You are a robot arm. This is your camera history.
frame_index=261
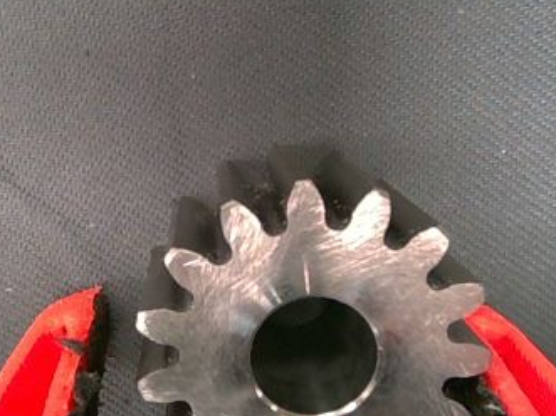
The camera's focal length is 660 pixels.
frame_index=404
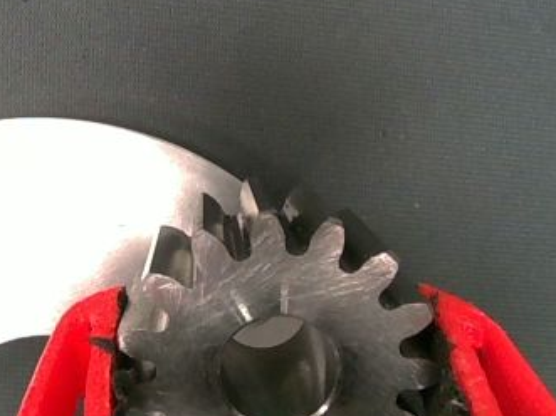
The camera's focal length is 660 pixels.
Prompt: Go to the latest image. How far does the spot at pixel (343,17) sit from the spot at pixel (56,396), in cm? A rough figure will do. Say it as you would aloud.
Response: ten centimetres

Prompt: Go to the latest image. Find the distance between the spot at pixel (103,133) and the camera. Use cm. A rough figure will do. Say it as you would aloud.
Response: thirteen centimetres

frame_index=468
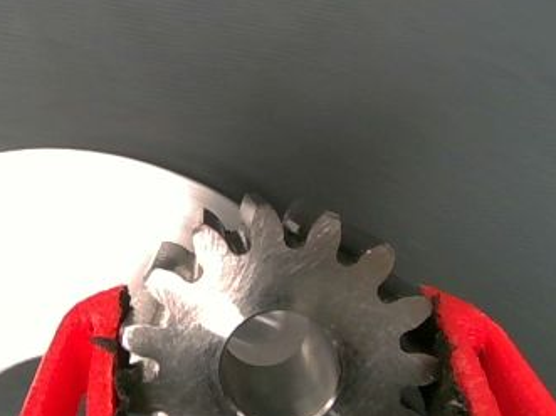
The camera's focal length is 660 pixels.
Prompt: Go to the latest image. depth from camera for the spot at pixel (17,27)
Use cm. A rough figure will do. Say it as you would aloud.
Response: fourteen centimetres

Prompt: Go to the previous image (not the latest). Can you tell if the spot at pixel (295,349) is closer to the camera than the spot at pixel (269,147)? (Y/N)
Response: Y

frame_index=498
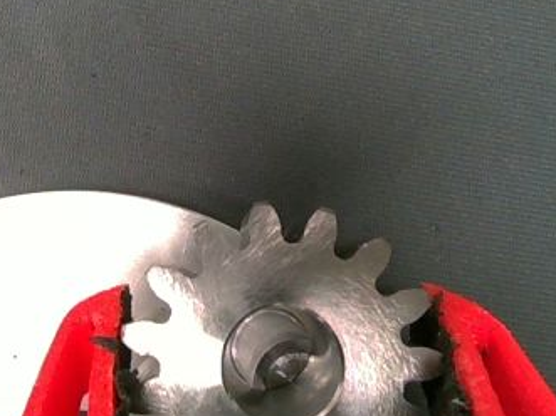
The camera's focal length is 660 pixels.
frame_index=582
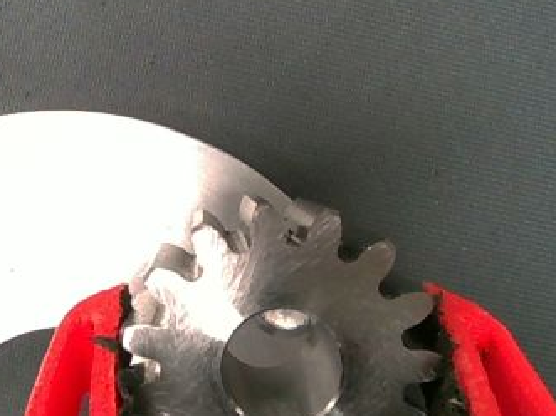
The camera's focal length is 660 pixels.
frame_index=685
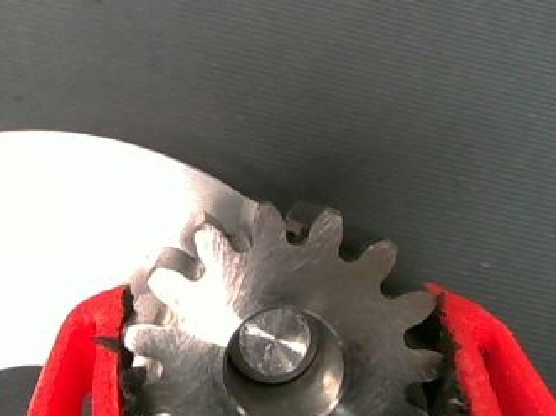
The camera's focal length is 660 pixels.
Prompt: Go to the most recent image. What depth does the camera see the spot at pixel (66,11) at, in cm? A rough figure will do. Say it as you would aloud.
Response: thirteen centimetres

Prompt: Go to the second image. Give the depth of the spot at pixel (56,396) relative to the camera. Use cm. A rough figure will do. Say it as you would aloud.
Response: eight centimetres

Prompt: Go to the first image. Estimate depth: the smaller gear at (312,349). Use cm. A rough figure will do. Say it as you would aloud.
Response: nine centimetres

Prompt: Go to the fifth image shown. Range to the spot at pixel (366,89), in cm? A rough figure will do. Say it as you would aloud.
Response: fifteen centimetres

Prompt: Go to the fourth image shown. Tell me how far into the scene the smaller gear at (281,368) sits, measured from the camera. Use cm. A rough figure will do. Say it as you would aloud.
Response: nine centimetres

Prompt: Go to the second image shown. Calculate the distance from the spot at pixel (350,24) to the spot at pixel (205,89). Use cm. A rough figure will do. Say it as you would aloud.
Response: four centimetres

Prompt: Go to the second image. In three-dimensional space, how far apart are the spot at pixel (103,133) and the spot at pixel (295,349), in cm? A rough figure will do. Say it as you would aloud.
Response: six centimetres

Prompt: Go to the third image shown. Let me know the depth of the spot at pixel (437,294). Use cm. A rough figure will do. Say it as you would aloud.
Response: nine centimetres

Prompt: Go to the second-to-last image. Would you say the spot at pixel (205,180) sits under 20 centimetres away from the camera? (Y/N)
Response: Y

